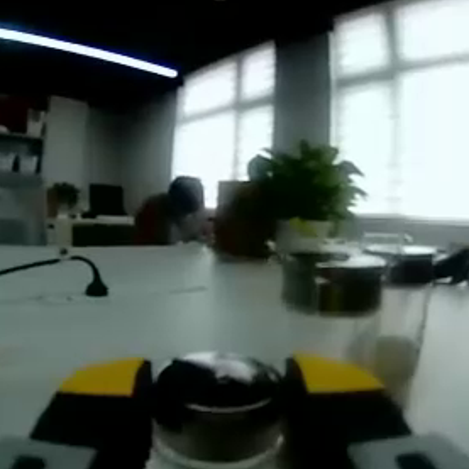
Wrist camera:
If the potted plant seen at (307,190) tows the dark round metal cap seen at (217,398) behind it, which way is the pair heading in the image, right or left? Right
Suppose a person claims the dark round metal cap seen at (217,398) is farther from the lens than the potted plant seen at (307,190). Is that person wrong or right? Wrong
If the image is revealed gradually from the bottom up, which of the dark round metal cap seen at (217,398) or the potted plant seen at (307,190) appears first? The dark round metal cap
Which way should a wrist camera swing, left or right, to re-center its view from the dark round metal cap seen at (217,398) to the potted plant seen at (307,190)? Right
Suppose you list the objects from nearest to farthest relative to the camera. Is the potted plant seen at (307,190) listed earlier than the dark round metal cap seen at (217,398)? No
